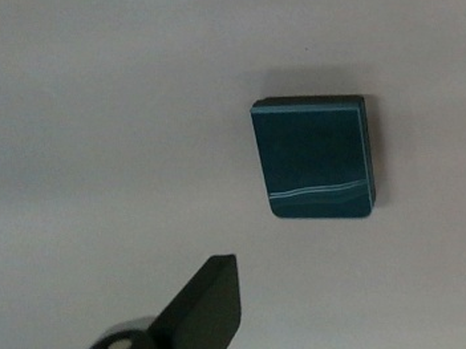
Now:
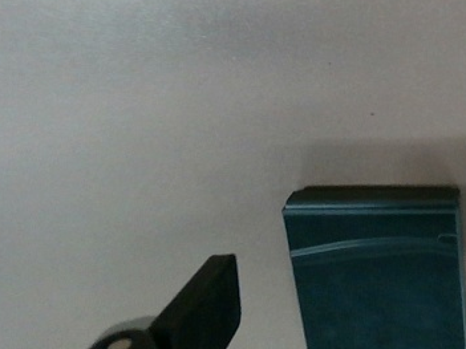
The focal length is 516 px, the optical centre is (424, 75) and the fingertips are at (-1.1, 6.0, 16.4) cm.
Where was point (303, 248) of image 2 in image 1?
[265, 135]
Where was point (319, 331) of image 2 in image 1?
[277, 189]
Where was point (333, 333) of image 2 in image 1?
[286, 191]
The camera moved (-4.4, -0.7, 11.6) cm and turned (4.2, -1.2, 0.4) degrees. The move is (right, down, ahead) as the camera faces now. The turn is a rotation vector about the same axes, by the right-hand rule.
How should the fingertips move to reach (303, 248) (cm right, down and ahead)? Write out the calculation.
Match in image 1: (265, 135)
Lens distortion: small
With the camera's turn undone = (265, 135) rotated by (-4.2, 1.2, -0.4) degrees = (276, 174)
Shift in y = 174 - 248 = -74 px
Pixels from centre = 174 - 75 = 99 px
Depth = (focal length * move down - pixels from centre * move ahead) / shift = (516 * (-0.7) - 99 * 11.6) / (-74) = (-361.2 - 1148.4) / (-74) = -1509.6 / (-74) = 20.4 cm
Right of the camera = (x - centre x) * depth / focal length = (303 - 424) * 20.4 / 516 = -4.8 cm
Down from the camera = (y - centre y) * depth / focal length = (248 - 75) * 20.4 / 516 = 6.8 cm
From the fingertips = (right, down, depth) - fingertips = (-4.8, 6.8, 20.4) - (-1.1, 6.0, 16.4) = (-3.7, 0.8, 4.0) cm
Between the fingers? no
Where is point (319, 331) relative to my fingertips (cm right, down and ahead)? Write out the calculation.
Match in image 1: (277, 189)
Lens distortion: small
With the camera's turn undone = (277, 189) rotated by (-4.2, 1.2, -0.4) degrees = (287, 230)
Shift in y = 230 - 331 = -101 px
Pixels from centre = 230 - 75 = 155 px
Depth = (focal length * move down - pixels from centre * move ahead) / shift = (516 * (-0.7) - 155 * 11.6) / (-101) = (-361.2 - 1798) / (-101) = -2159.2 / (-101) = 21.4 cm
Right of the camera = (x - centre x) * depth / focal length = (319 - 424) * 21.4 / 516 = -4.4 cm
Down from the camera = (y - centre y) * depth / focal length = (331 - 75) * 21.4 / 516 = 10.6 cm
From the fingertips = (right, down, depth) - fingertips = (-4.4, 10.6, 21.4) - (-1.1, 6.0, 16.4) = (-3.3, 4.6, 5.0) cm
Between the fingers? no
